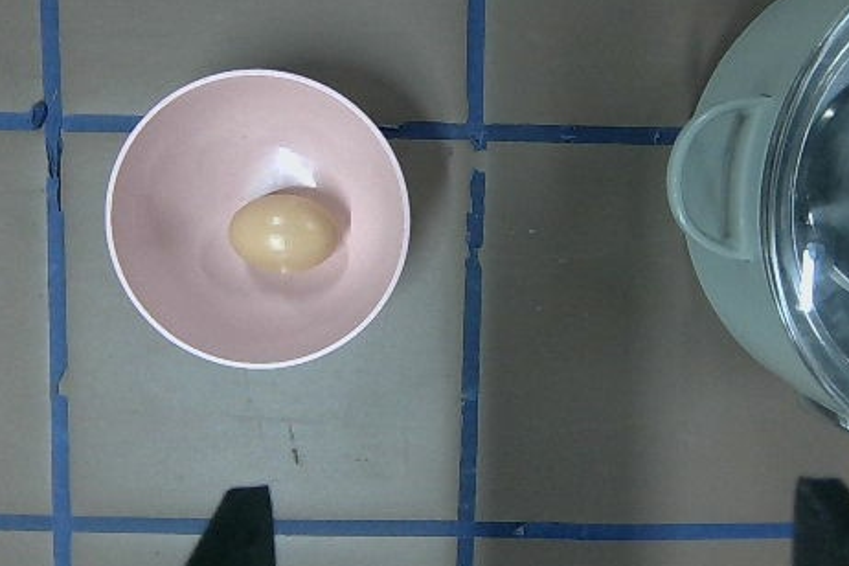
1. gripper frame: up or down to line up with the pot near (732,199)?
For pointing at the pot near (732,199), the required vertical shift in the gripper frame is up.
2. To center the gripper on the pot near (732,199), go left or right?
To line up with the pot near (732,199), the gripper must shift right.
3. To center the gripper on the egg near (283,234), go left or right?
To line up with the egg near (283,234), the gripper must shift left.
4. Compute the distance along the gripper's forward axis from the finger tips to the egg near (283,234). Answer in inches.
Along the gripper's pointing direction, the egg near (283,234) lies ahead of the fingertips by 11.4 inches.
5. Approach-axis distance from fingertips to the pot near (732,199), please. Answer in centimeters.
For the fingertips to be even with the pot near (732,199), the arm must advance 22.3 centimeters.
